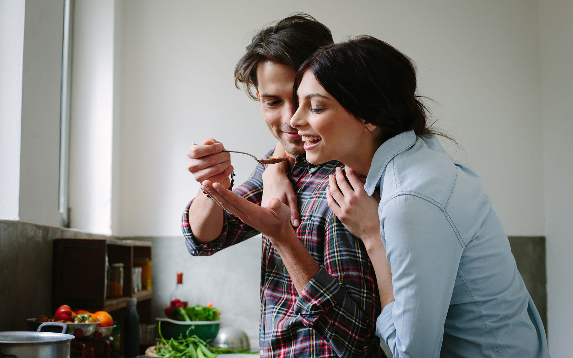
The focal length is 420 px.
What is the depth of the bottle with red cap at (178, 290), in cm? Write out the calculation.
Edge pixels: (177, 271), (171, 301)
Real size ~ 23.3 cm
Size in pixels = sqrt((177 - 171)**2 + (301 - 271)**2) = 31 px
Depth = focal length * real size / size in pixels = 420 * 23.3 / 31 = 315.7 cm
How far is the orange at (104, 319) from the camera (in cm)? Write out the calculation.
Edge pixels: (93, 313), (112, 325)
Real size ~ 9.7 cm
Size in pixels = sqrt((112 - 93)**2 + (325 - 313)**2) = 22 px
Depth = focal length * real size / size in pixels = 420 * 9.7 / 22 = 185.2 cm
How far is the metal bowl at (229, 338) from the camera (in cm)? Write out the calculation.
Edge pixels: (211, 342), (249, 349)
Real size ~ 25.1 cm
Size in pixels = sqrt((249 - 211)**2 + (349 - 342)**2) = 39 px
Depth = focal length * real size / size in pixels = 420 * 25.1 / 39 = 270.3 cm
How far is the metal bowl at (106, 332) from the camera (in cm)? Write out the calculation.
Edge pixels: (96, 329), (116, 326)
Real size ~ 8.4 cm
Size in pixels = sqrt((116 - 96)**2 + (329 - 326)**2) = 20 px
Depth = focal length * real size / size in pixels = 420 * 8.4 / 20 = 176.4 cm
